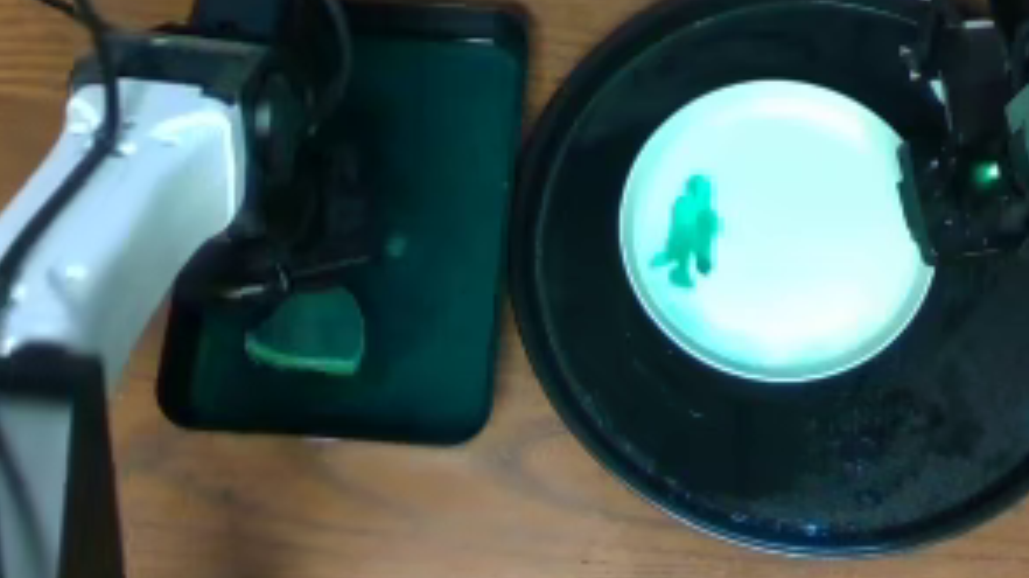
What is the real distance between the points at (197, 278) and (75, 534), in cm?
35.4
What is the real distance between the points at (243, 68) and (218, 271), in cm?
19.4
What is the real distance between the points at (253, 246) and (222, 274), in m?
0.05
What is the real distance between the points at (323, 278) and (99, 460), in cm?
35.1
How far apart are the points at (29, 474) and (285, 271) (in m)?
0.36
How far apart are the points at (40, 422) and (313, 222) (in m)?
0.35
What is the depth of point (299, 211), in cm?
76.2
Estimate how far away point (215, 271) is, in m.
0.81
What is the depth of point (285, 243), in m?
0.77
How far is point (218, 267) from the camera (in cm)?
80.8
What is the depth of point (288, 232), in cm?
76.5
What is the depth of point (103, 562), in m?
0.49
